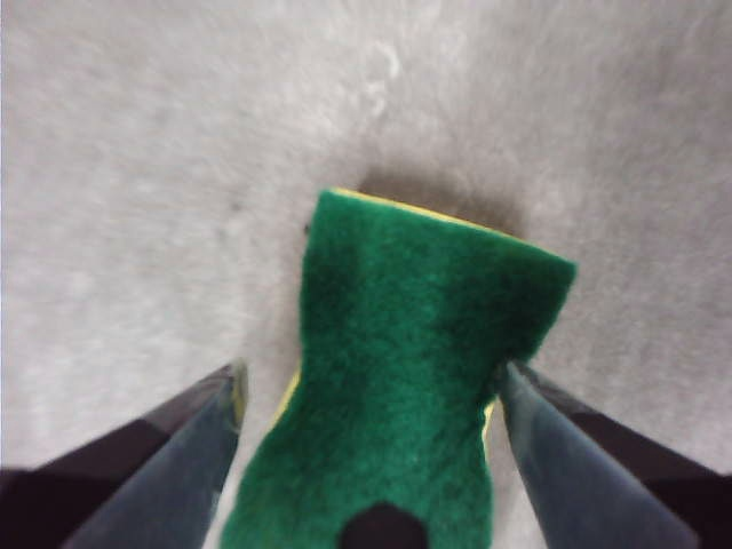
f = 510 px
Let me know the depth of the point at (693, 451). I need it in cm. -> 15.0 cm
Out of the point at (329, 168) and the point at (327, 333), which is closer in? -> the point at (327, 333)
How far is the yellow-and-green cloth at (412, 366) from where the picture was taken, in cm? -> 12.0 cm
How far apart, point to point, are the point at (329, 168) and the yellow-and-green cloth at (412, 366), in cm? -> 7.1 cm
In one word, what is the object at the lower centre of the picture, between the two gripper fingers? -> Sponge
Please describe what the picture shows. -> The picture shows a green, rough-textured item with yellow edges lying on a mottled grey surface, with the dark fingers of a gripper on either side of it.
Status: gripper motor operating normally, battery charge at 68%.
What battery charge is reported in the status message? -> 68%
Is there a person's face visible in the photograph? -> No, there is not.
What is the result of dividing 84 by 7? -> The result is 12.
